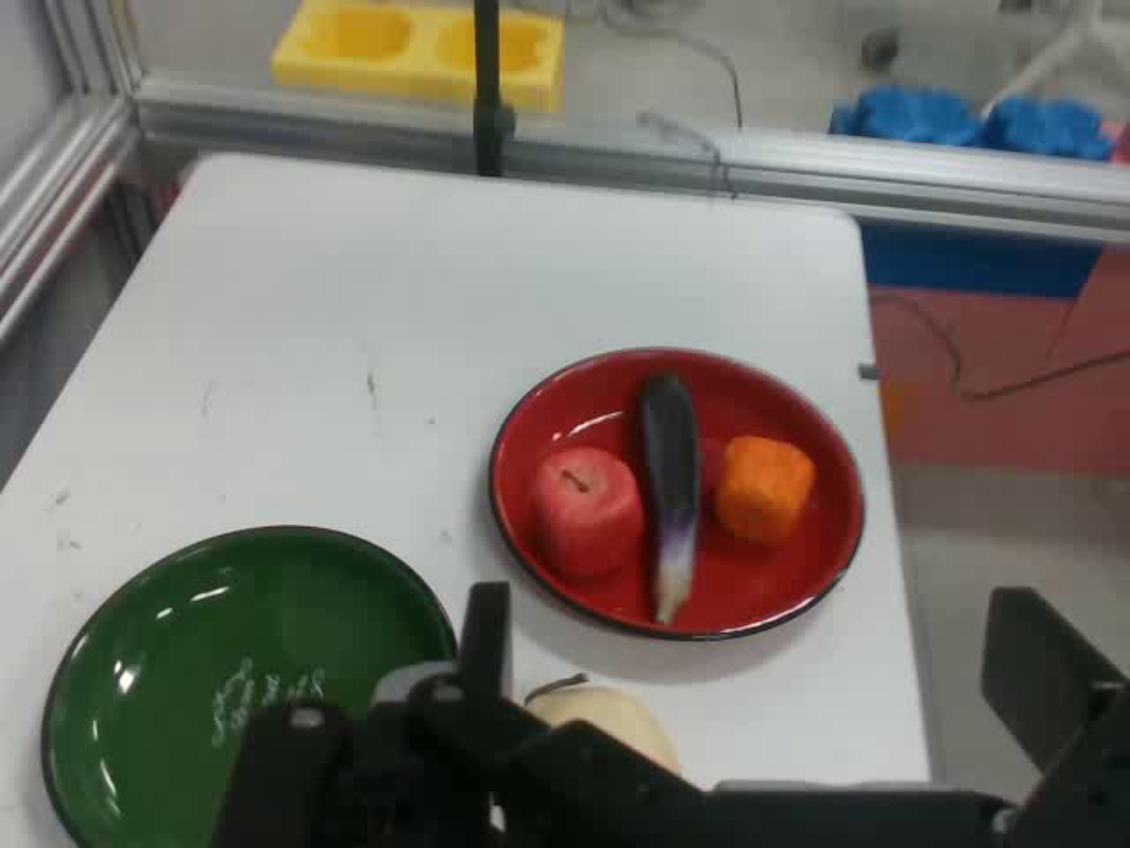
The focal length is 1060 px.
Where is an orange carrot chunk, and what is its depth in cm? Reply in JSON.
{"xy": [763, 488], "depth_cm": 66.0}
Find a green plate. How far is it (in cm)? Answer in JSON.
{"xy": [230, 689], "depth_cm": 60.8}
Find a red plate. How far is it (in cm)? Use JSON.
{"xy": [777, 583], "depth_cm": 67.4}
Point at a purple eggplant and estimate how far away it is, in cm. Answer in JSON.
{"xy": [670, 488], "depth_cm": 69.0}
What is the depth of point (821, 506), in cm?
70.7
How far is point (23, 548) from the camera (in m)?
0.678
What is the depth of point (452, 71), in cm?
121.9
